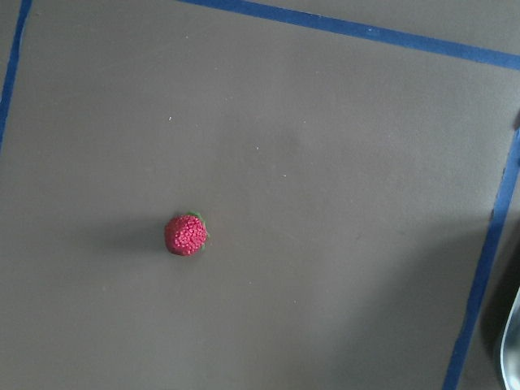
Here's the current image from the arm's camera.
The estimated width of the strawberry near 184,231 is 3.0 centimeters.
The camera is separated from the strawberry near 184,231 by 26.9 centimeters.
